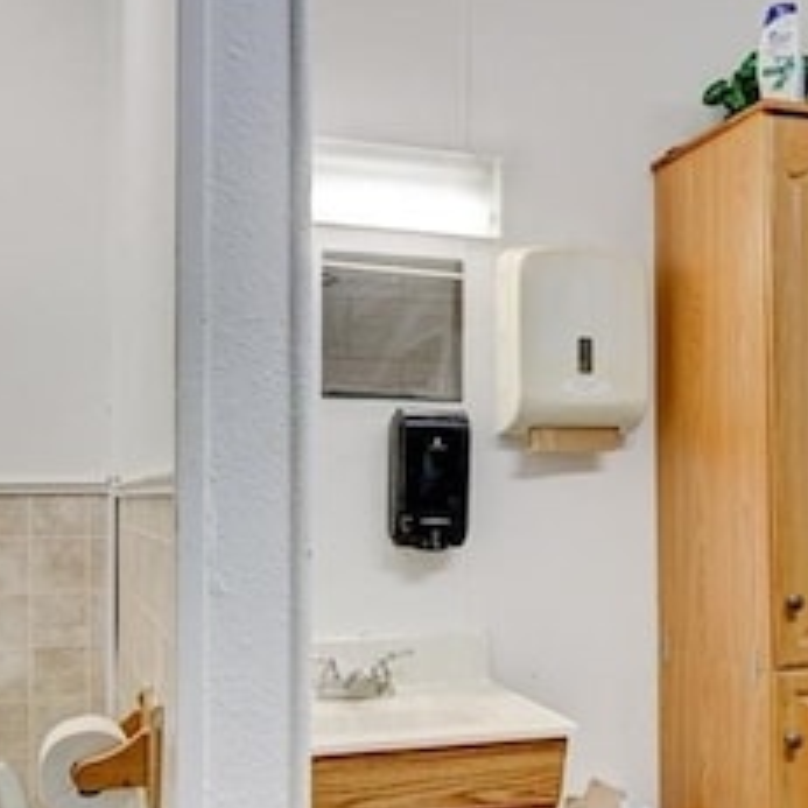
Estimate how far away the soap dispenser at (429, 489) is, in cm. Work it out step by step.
Edge pixels: (430, 410), (427, 552)
Actual span ≈ 30.5 cm
Span in the image = √((430 - 427)² + (552 - 410)²) = 142 px
Focal length ≈ 1160 px
Distance = focal length × actual span / span in the image = 1160 × 30.5 / 142 = 249.2 cm
